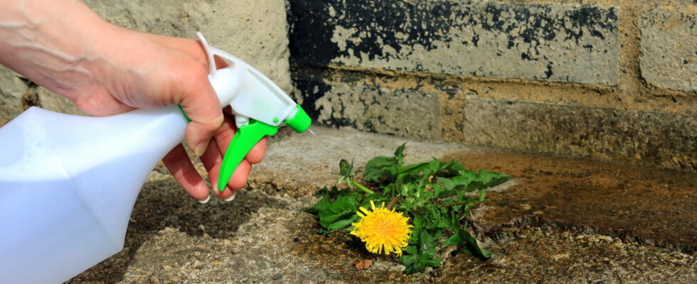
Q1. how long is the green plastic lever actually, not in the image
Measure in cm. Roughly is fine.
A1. 7 cm.

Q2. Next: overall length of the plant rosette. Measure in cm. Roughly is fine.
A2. 18 cm.

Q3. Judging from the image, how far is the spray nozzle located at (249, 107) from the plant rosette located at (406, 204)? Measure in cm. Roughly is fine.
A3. 18 cm.

